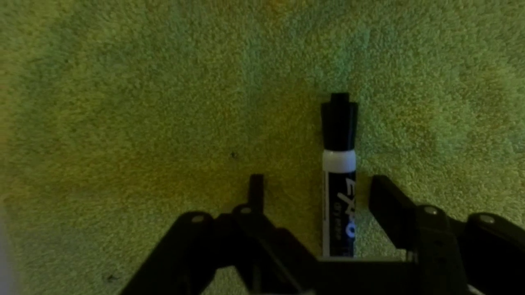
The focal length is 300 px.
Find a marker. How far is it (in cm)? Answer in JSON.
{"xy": [338, 110], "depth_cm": 14.3}
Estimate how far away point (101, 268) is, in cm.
17.7
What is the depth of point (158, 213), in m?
0.169
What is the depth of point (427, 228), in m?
0.103
